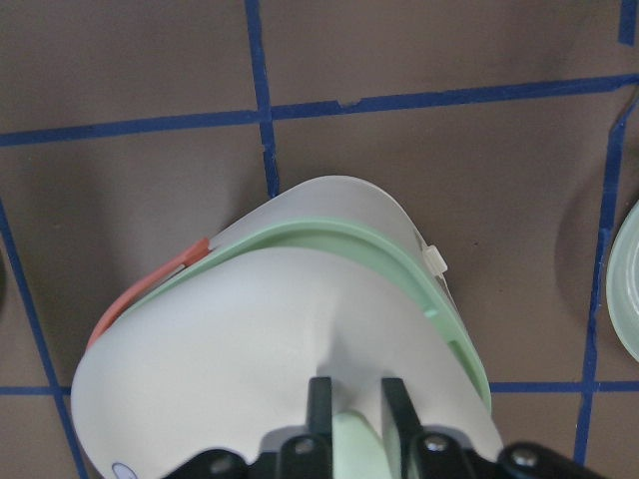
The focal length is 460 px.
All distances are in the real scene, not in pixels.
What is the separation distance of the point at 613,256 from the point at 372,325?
0.227m

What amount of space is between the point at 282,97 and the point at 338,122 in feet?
0.147

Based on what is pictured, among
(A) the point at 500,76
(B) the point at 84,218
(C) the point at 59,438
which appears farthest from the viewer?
(C) the point at 59,438

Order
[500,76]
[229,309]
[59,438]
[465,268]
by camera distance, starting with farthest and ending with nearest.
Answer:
[59,438], [465,268], [500,76], [229,309]

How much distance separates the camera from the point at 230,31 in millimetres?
321

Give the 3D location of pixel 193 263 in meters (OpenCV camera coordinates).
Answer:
(-0.065, 0.013, 0.225)

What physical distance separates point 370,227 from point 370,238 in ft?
0.042

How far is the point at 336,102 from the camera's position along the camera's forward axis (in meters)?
0.329

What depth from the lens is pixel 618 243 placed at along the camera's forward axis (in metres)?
0.315

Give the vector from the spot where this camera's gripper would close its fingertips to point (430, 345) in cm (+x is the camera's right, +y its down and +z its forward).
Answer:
(3.3, -1.5, 3.1)

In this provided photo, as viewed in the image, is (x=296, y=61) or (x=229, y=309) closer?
(x=229, y=309)

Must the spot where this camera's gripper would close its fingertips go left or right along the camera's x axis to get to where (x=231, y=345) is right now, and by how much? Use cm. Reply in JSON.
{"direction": "left", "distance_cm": 4.9}

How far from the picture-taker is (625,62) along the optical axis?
0.982 feet

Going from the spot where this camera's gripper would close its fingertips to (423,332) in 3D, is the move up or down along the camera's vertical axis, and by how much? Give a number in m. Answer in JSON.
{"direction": "up", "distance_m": 0.020}

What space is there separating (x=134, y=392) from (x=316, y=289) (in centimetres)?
9.6

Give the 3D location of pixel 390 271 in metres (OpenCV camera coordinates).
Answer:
(0.029, 0.016, 0.205)

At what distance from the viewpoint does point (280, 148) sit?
34.4 centimetres

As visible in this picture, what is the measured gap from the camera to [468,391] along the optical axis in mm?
195

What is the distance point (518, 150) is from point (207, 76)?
0.229m

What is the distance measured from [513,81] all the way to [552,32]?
37 millimetres

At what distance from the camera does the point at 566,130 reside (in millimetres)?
317

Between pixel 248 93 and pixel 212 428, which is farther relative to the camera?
pixel 248 93

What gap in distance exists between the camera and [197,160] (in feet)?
1.165

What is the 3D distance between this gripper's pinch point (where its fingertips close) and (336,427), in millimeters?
11

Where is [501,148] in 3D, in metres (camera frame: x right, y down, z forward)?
(0.125, -0.062, 0.326)

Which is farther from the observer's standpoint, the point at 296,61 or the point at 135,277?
the point at 135,277

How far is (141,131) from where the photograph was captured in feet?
1.156
